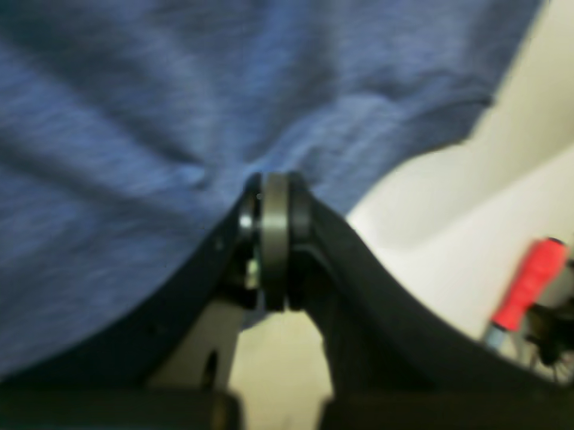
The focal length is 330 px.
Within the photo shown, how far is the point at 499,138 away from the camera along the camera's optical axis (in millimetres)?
226

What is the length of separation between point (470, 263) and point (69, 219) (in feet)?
0.863

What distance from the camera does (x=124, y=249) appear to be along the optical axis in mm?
135

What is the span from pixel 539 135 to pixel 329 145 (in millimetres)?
190

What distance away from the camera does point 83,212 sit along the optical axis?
0.406 feet

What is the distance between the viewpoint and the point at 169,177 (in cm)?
13.4

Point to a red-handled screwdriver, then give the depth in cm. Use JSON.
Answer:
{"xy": [526, 286], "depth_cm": 27.9}

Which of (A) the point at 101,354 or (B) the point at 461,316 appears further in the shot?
(B) the point at 461,316

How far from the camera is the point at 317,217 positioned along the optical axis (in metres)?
0.088

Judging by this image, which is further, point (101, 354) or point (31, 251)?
point (31, 251)

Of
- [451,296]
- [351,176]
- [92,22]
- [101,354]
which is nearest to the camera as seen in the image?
[101,354]

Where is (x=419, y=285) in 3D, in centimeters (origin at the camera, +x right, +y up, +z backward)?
(9.4, -5.0, -23.4)

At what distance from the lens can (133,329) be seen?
5.6 cm

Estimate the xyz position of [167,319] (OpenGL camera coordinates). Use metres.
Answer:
(-0.022, -0.019, -0.059)

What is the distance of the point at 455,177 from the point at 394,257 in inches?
2.62

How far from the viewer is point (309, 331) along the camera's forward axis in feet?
0.638

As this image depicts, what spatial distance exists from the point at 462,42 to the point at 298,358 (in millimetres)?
202

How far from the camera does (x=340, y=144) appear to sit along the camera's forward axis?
0.537 ft
